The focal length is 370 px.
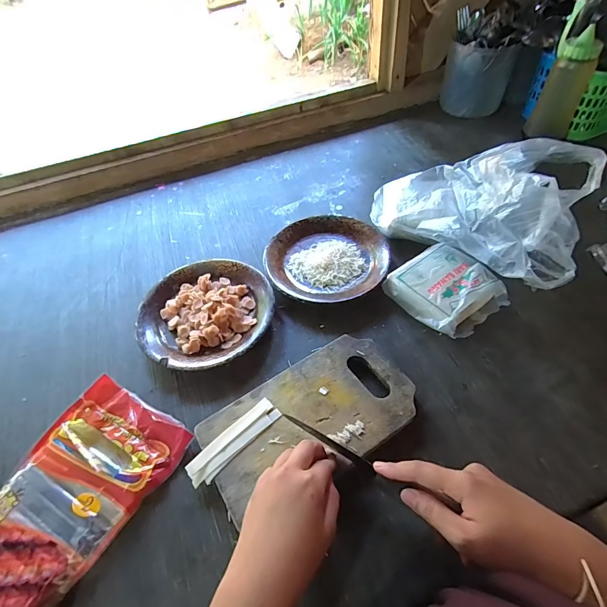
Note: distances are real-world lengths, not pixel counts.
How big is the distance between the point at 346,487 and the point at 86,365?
370 mm

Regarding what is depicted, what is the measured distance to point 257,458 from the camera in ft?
1.261

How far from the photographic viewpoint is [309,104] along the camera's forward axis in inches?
31.58

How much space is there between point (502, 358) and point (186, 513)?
40.6cm

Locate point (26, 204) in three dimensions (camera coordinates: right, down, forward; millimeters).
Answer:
(-538, -192, 713)

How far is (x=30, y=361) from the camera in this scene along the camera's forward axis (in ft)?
1.634

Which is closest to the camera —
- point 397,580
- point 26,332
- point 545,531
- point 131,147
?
point 545,531

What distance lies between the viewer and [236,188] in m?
0.726

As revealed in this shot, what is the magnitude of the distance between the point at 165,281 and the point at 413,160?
54.0 centimetres

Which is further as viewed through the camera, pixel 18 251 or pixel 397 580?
pixel 18 251

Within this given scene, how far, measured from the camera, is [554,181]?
44.3 cm

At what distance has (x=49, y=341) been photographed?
518 millimetres

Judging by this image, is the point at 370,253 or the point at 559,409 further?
the point at 370,253

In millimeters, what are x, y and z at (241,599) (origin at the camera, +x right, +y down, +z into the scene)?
(-42, 203, 252)

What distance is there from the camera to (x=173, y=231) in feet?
2.150

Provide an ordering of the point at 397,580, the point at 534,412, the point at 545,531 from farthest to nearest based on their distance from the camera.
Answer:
the point at 534,412, the point at 397,580, the point at 545,531

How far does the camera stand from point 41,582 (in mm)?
323

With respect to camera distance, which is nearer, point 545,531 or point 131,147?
point 545,531

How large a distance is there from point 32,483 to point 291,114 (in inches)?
30.47

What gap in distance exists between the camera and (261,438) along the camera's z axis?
39.8 centimetres

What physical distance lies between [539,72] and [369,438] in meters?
0.828

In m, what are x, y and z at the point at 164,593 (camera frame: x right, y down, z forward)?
(-0.126, 0.263, 0.333)

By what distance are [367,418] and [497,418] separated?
0.150 meters
